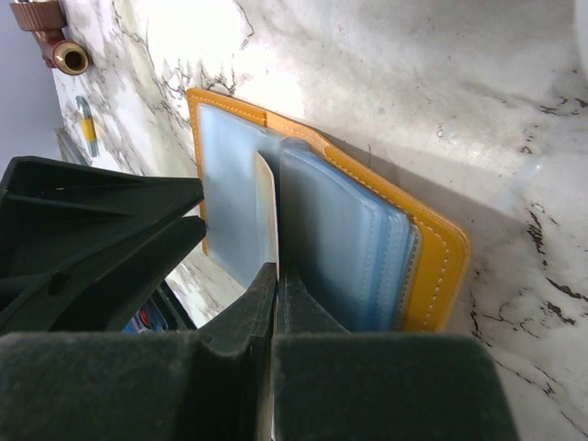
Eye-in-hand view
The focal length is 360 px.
Quick sanity check: pixel (242, 186) more than 40 cm out from the camera? Yes or no? -> No
Quick sanity check: pixel (118, 235) more than 30 cm out from the camera? Yes or no? -> No
Quick sanity check: pixel (238, 322) more than 20 cm out from the camera? Yes or no? -> No
Quick sanity check: pixel (380, 33) more than 20 cm out from the camera? Yes or no? -> No
Quick sanity check: pixel (157, 290) more than 80 cm out from the camera? Yes or no? -> No
Quick sanity check: pixel (222, 333) more than 5.5 cm out from the camera? Yes or no? -> Yes
